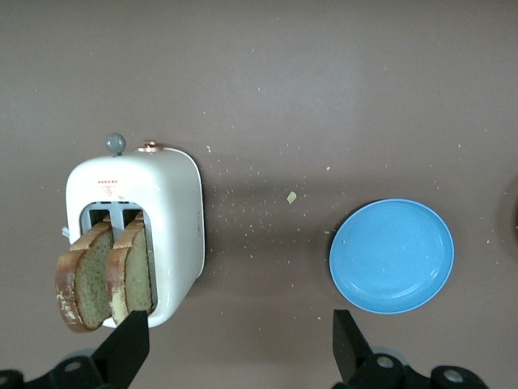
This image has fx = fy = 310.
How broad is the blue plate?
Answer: 19.5 centimeters
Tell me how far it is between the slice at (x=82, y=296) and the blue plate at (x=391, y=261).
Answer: 45.0 centimeters
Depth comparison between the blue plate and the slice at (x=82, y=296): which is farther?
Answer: The blue plate
